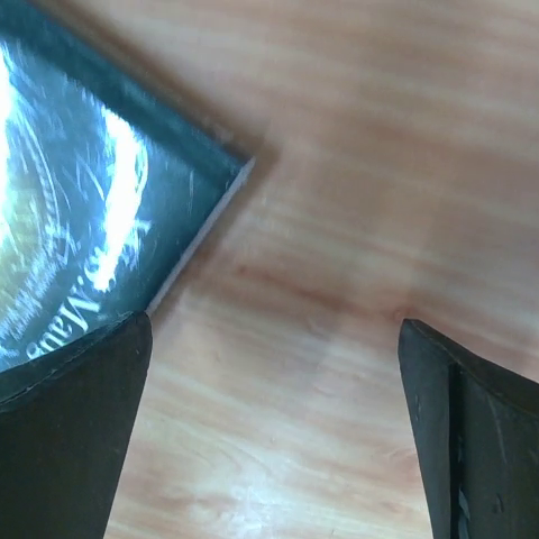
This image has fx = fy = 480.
The book at column 29, row 188 sits 8.4 cm from the gripper's fingertips.
